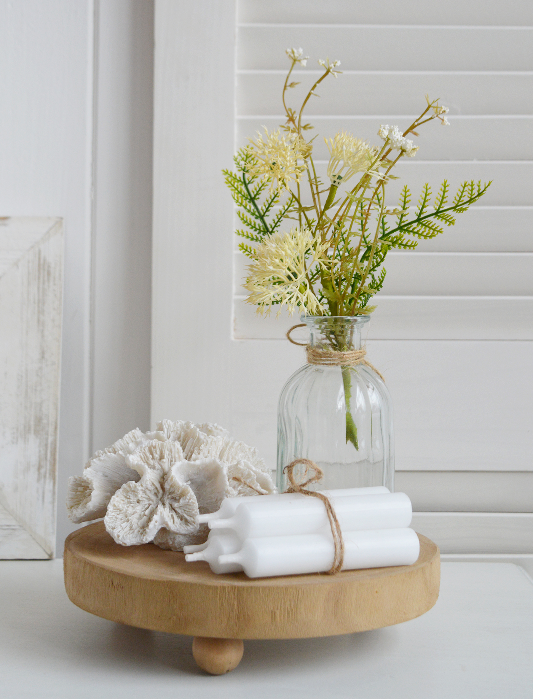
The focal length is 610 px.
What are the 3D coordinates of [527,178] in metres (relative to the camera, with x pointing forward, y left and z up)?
(0.83, -0.35, 0.23)

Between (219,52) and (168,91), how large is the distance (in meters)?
0.08

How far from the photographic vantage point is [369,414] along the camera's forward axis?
2.02ft

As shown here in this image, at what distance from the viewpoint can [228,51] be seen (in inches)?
31.6

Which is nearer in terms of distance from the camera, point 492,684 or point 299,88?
point 492,684

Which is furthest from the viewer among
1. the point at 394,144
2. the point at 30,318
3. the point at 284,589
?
the point at 30,318

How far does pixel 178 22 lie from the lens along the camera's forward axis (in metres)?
0.80

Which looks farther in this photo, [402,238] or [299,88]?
[299,88]

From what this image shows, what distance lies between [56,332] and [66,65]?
1.18 feet

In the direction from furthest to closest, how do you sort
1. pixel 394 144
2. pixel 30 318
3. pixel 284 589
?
pixel 30 318 > pixel 394 144 > pixel 284 589

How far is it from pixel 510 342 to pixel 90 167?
617 mm

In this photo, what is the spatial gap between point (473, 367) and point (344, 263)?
13.0 inches

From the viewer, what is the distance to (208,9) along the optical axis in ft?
2.63

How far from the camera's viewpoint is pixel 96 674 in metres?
0.48

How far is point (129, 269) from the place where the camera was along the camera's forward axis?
84cm

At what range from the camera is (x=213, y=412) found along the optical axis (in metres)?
0.81

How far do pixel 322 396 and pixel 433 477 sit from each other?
0.30 metres

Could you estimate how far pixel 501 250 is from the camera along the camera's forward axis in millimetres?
834

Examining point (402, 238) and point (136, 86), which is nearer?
point (402, 238)

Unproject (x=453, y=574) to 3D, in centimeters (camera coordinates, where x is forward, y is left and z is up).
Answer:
(72, -22, -27)

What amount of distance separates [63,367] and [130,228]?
21 centimetres

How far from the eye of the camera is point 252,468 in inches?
22.2

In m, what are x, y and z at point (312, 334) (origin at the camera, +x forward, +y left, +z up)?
(0.61, -0.05, 0.01)
